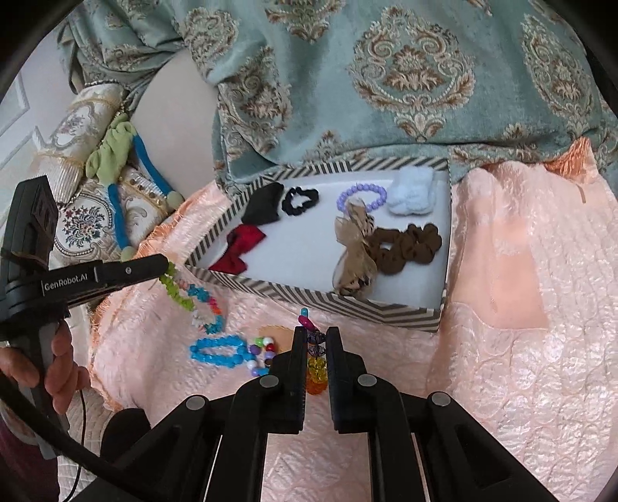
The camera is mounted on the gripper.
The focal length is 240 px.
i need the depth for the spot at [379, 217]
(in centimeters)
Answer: 27.2 centimeters
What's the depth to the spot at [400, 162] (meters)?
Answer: 0.286 meters
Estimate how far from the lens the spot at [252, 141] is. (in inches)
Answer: 16.9 inches
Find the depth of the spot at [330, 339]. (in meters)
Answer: 0.106 meters
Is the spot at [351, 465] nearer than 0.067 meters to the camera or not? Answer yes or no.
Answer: no
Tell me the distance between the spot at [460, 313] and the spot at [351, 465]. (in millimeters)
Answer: 130 millimeters
